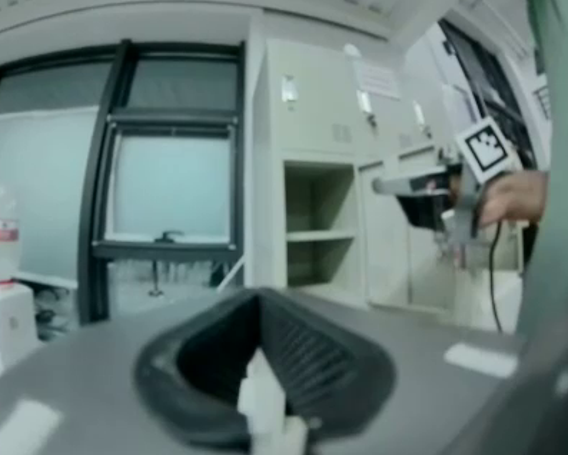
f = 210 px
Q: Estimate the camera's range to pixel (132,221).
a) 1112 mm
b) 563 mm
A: a) 1112 mm
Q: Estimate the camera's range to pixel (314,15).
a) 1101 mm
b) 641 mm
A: a) 1101 mm
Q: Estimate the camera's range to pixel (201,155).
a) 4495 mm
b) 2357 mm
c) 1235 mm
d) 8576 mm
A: c) 1235 mm
